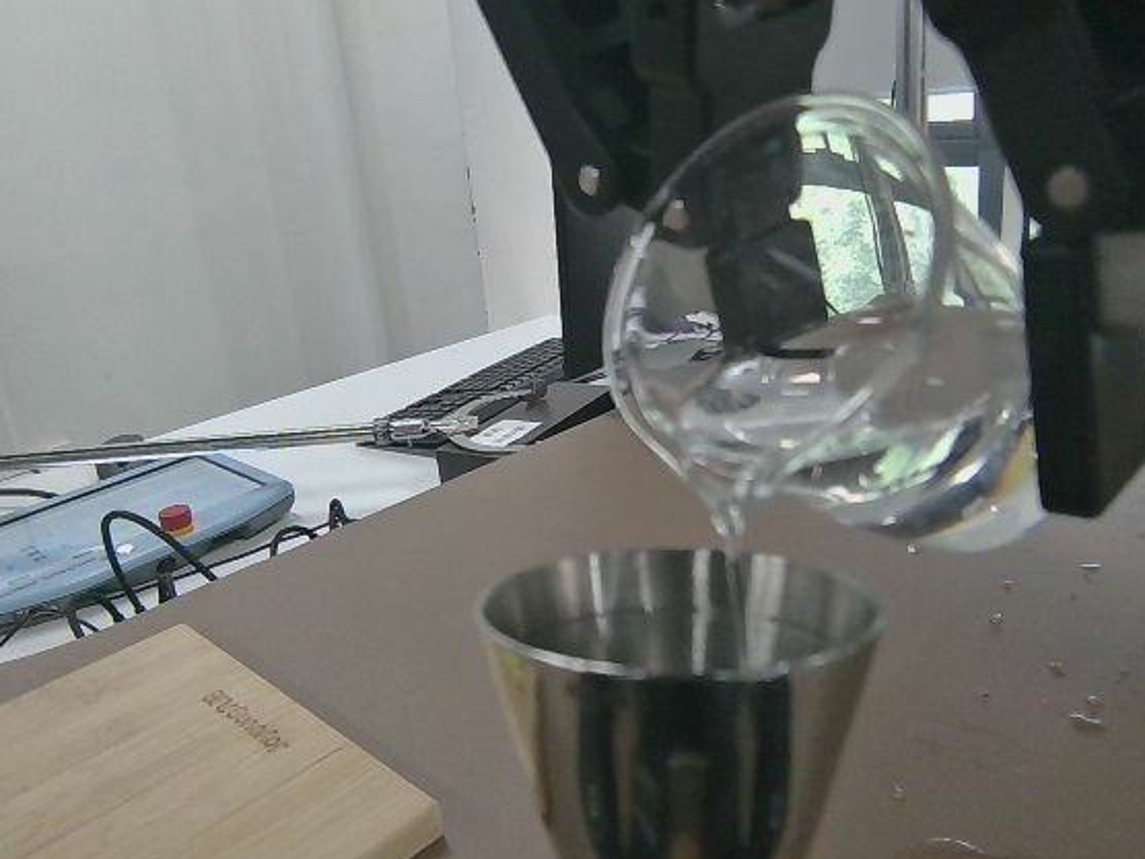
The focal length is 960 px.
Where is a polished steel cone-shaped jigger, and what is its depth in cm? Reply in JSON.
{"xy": [678, 703], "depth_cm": 9.6}
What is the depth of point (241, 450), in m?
1.067
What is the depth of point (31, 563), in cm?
86.5
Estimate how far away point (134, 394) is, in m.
2.480
